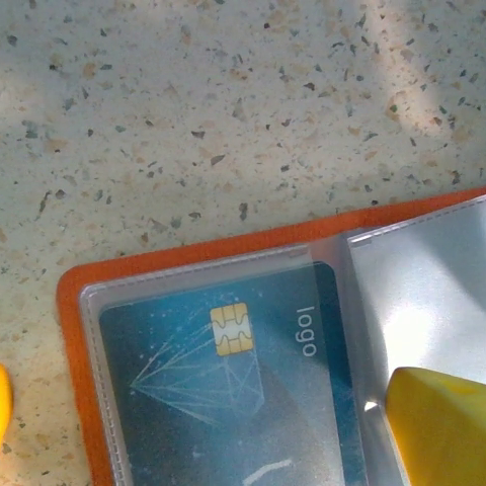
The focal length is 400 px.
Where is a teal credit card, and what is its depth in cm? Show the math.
Location: (230, 379)
Opposite edges: (118, 409), (349, 373)
Size in the image = sqrt((349 - 118)^2 + (409 - 373)^2) = 234 px
True size: about 5.7 cm
Distance from the camera = focal length * true size / size in the image = 400 * 5.7 / 234 = 9.7 cm
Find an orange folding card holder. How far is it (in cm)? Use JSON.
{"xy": [82, 275], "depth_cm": 9.5}
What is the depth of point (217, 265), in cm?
9.8
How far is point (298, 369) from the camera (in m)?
0.095
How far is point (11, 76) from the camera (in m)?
0.091
